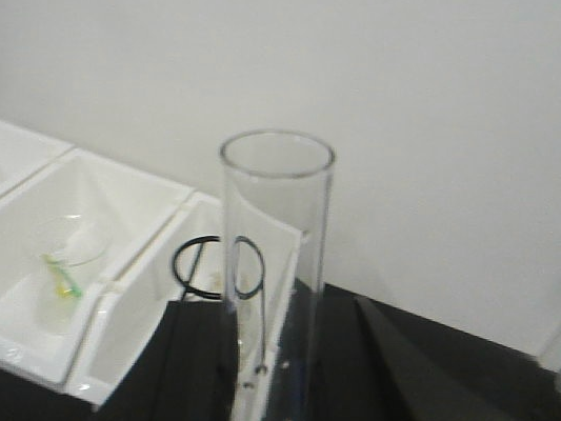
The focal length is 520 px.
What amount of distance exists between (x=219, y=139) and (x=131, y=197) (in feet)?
0.404

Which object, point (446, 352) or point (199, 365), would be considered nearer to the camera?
point (199, 365)

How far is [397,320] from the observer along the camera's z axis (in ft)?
2.105

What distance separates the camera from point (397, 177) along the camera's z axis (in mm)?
573

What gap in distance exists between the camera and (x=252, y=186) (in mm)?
100

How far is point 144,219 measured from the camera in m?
0.612

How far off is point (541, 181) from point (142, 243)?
0.393m

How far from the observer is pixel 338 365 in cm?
9.2

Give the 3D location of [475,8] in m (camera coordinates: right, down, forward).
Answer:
(0.171, -0.178, 0.466)

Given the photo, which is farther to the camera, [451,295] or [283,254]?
[451,295]

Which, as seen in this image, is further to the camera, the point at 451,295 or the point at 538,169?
the point at 451,295

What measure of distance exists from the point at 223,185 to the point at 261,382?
1.813 feet

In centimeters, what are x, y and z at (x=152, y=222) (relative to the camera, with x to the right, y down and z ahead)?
(-12.8, 1.3, 51.9)

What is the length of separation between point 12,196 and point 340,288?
392 mm

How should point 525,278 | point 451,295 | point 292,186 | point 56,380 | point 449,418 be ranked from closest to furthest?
point 449,418, point 292,186, point 56,380, point 525,278, point 451,295

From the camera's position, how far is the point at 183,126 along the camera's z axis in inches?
24.38

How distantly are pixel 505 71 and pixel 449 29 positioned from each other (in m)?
0.064

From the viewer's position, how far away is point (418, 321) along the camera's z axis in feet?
2.120

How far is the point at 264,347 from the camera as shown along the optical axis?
0.331 feet

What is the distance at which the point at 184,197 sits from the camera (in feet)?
1.890

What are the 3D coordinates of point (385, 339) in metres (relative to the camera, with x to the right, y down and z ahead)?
(0.019, 0.023, 0.095)

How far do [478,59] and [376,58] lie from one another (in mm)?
92

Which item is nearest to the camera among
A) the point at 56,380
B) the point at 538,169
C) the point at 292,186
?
the point at 292,186
